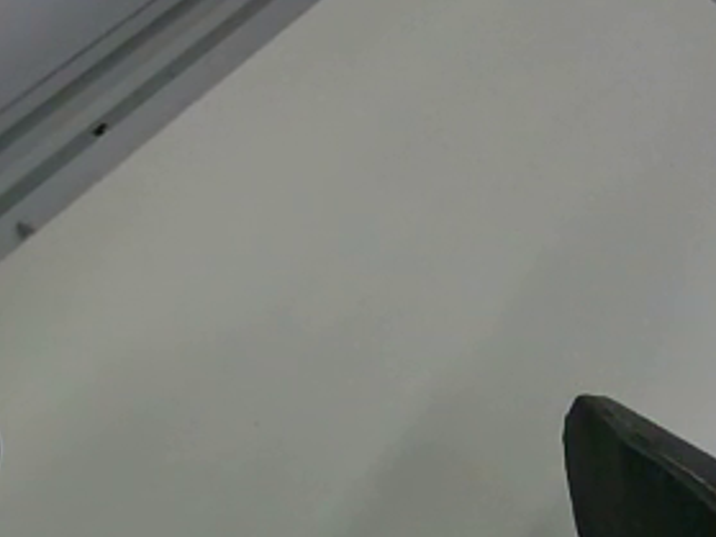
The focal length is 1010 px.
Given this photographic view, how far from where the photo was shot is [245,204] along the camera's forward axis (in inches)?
19.72

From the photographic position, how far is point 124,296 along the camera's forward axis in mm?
458

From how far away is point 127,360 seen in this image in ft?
1.456

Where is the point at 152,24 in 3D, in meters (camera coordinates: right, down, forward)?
(-0.117, -0.138, 0.564)

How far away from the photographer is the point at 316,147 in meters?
0.531

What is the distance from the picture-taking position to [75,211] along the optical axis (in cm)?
47.0

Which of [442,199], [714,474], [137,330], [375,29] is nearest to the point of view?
[714,474]

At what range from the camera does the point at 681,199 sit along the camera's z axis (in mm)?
595

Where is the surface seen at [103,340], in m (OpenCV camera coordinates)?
(-0.115, 0.033, 0.445)

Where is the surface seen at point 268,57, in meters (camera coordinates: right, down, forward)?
(-0.050, -0.115, 0.549)

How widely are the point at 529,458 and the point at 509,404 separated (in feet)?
0.091

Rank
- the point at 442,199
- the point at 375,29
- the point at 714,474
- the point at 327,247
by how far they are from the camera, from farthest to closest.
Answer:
the point at 375,29, the point at 442,199, the point at 327,247, the point at 714,474

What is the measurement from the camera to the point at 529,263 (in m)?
0.540

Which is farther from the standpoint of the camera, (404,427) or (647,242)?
(647,242)

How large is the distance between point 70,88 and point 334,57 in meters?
0.146

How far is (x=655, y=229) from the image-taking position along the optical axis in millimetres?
578

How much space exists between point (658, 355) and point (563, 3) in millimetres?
235

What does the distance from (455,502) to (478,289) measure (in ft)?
0.374

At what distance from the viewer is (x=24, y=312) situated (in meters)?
0.439

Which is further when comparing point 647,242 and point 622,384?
point 647,242

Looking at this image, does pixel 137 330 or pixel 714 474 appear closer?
pixel 714 474

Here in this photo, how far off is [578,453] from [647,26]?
1.839 feet

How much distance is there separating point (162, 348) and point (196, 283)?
0.122 feet
